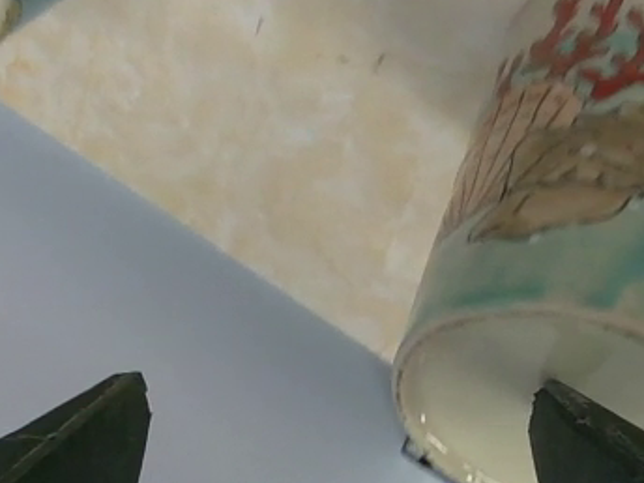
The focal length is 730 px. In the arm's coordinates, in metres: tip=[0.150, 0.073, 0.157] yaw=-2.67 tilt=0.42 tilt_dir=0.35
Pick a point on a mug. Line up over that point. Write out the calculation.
Mug: pixel (635, 225)
Going straight down, the gripper lands at: (520, 63)
Gap right in the picture ≈ 0.044 m
Gap up in the picture ≈ 0.031 m, after correcting for the viewing angle (in raw pixels, the point is below the landing spot)
Picture right, in the arm's axes = (cos(yaw), sin(yaw)) = (cos(-2.67), sin(-2.67)) = (-0.891, -0.454)
Picture up, in the arm's axes = (-sin(yaw), cos(yaw)) = (0.454, -0.891)
Move = gap right × picture right + gap up × picture up = 0.044 × (-0.891, -0.454) + 0.031 × (0.454, -0.891) = (-0.025, -0.048) m
New position = tip + move = (0.150, 0.073) + (-0.025, -0.048) = (0.125, 0.025) m
Length of the move = √((-0.025)² + (-0.048)²) = 0.054 m
Lined up already (within 0.02 m)? 0.054 ≥ 0.02, so no
